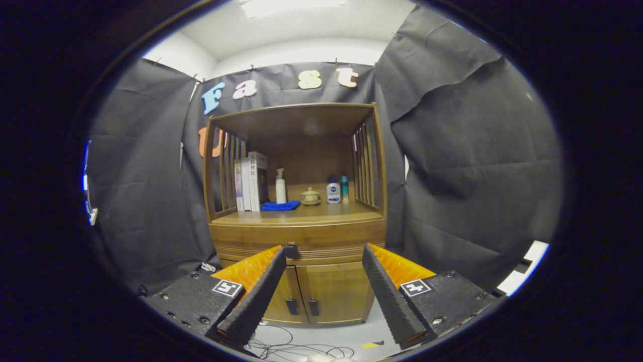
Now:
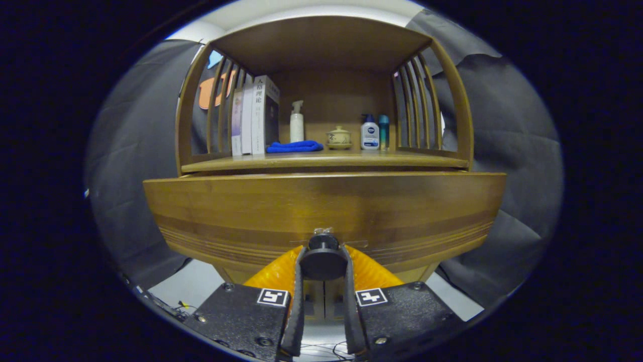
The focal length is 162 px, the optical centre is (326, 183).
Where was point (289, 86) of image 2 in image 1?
[273, 151]
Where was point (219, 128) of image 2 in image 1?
[228, 190]
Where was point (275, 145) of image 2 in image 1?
[266, 205]
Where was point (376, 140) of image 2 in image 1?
[337, 196]
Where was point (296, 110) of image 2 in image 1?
[279, 176]
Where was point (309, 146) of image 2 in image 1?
[289, 206]
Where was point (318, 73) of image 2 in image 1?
[294, 142]
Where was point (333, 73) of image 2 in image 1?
[306, 141]
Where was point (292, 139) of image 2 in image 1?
[278, 198]
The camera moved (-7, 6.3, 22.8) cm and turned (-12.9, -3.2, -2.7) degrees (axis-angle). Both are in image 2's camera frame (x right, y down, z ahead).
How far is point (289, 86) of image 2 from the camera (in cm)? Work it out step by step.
Match in image 1: (273, 151)
Lens distortion: too large to triangulate
Estimated depth ≈ 47.1 cm
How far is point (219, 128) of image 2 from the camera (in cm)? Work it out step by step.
Match in image 1: (228, 190)
Lens distortion: too large to triangulate
Estimated depth ≈ 32.7 cm
